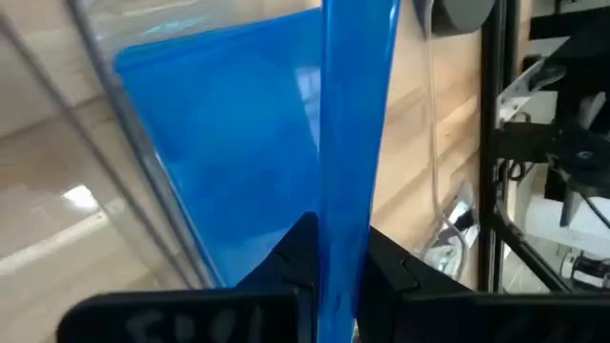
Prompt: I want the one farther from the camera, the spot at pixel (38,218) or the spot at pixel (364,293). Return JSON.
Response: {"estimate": "spot at pixel (38,218)"}

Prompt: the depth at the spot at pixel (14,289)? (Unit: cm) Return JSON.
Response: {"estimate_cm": 17.2}

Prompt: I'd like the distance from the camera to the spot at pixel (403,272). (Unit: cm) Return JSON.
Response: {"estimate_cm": 6.5}

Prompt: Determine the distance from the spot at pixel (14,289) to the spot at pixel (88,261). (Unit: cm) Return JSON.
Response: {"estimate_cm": 3.5}

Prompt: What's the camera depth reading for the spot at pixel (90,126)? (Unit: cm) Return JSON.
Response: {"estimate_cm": 18.6}

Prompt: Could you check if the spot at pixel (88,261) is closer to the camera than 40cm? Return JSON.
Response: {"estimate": true}

